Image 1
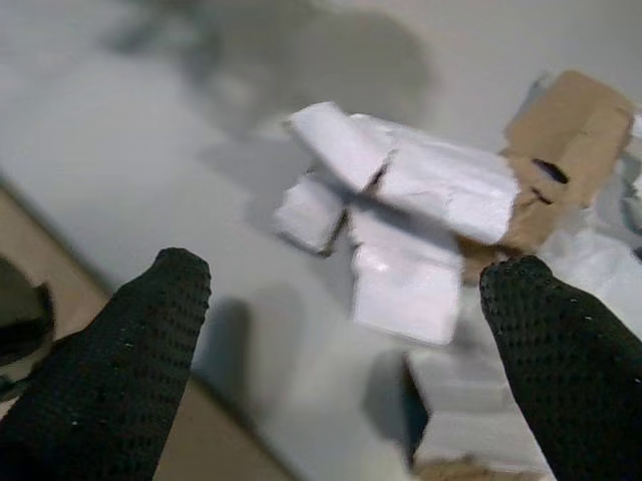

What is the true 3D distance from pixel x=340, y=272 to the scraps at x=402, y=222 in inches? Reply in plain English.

It comes to 1.1 in.

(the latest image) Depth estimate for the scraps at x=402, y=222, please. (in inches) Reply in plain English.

Around 5.8 in.

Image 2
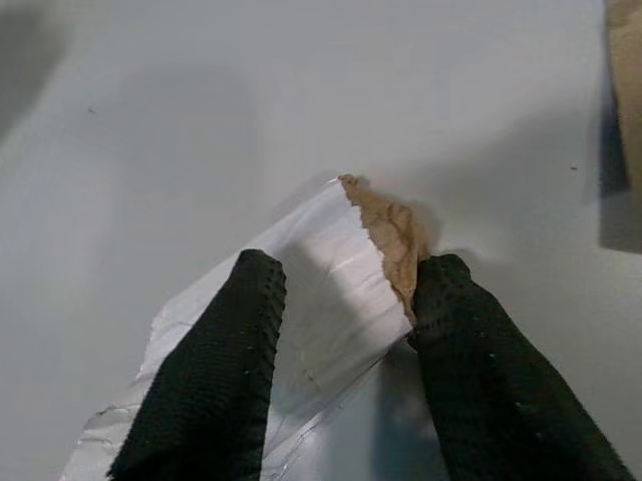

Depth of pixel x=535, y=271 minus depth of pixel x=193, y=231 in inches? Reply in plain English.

Approximately -1.6 in.

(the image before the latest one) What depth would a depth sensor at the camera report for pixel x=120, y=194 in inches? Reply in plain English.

Roughly 5.3 in from the viewpoint.

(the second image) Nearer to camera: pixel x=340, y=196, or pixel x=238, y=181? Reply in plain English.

Pixel x=340, y=196, it seems.

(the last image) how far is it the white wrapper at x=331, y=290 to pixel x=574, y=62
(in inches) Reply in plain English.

Close to 3.8 in.

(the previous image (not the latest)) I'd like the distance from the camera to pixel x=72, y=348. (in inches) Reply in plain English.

Close to 2.4 in.

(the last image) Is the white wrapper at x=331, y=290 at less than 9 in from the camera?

yes

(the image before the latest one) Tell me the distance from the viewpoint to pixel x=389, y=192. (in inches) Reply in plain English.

I'd say 5.4 in.

